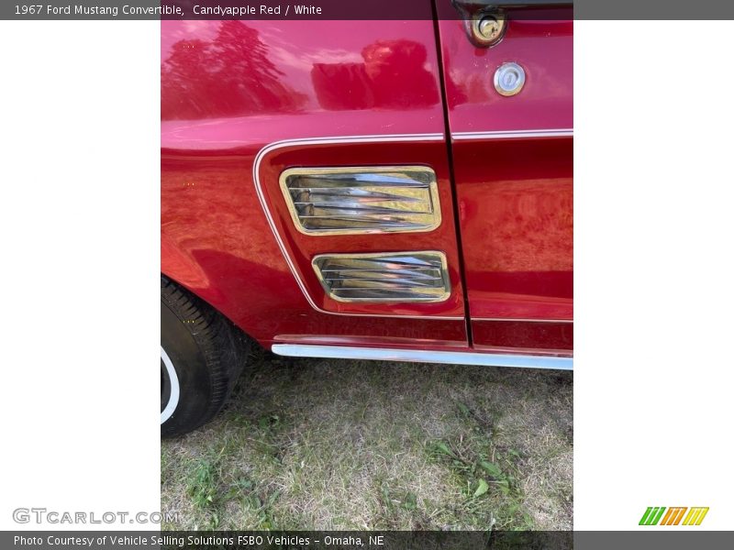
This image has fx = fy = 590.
Checking: how far is the lower chrome vent scoop near (383, 277) from my camera right now, in cm? No need to be exact. Just the number.
Answer: 82
Checking: how far is pixel (529, 379) from my camera right now, in cm? No need to be exact. Just the number.
Answer: 115
Checking: how far is the chrome trim strip near (424, 355) from my camera right now, in cm? No need to be exact. Just the number.
Answer: 90
